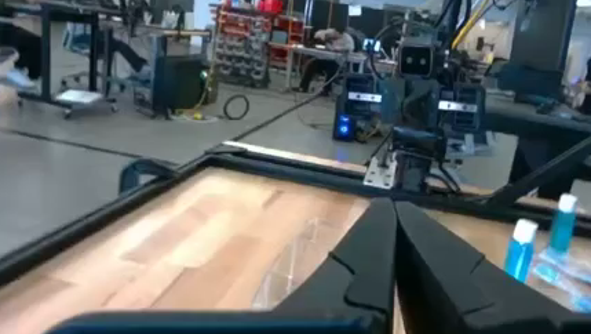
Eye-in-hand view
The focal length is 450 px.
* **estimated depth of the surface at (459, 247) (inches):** 3
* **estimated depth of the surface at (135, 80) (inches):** 153
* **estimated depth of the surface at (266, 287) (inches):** 17
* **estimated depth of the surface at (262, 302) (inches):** 16
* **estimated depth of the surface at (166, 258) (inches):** 18
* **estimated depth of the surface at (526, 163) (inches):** 30
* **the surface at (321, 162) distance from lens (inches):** 30
